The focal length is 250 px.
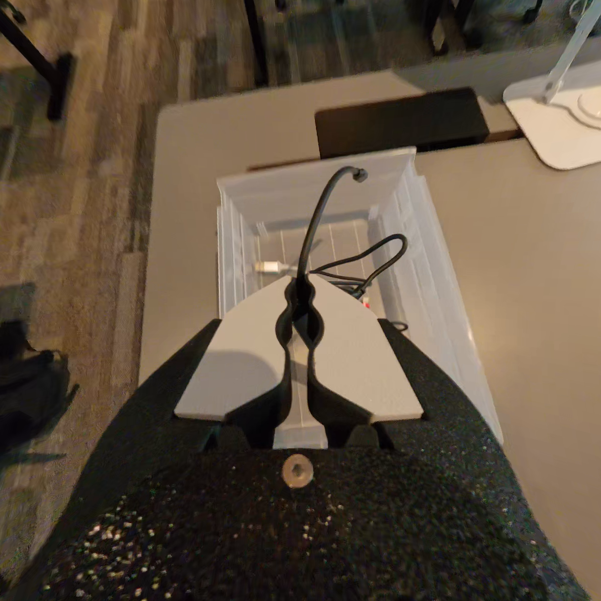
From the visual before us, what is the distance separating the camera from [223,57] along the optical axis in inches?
62.65

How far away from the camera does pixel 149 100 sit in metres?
1.542

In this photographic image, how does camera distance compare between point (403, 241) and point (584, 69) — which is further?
point (584, 69)

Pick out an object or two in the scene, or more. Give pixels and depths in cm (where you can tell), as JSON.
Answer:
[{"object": "clear plastic bin", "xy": [419, 247]}, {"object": "black USB cable", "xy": [320, 208]}, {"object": "silver plug", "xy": [271, 267], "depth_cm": 33.8}]

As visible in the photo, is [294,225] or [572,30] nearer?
[294,225]

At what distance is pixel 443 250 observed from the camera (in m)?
0.229

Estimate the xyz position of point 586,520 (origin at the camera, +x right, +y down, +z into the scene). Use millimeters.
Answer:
(286, 220, 252)

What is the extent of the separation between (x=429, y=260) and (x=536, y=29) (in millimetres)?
2244

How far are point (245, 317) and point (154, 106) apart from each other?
2.039m

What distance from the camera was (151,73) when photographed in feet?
5.267

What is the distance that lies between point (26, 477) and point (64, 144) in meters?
1.742

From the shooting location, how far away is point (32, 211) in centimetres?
138.9

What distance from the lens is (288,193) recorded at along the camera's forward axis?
29.6cm

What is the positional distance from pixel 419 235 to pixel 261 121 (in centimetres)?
33.6

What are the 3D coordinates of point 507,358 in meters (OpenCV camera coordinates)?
(0.243, 0.068, 0.296)

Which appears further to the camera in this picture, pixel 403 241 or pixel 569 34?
pixel 569 34

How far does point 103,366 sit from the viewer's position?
3.689ft

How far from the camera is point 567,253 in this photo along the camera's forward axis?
1.055ft
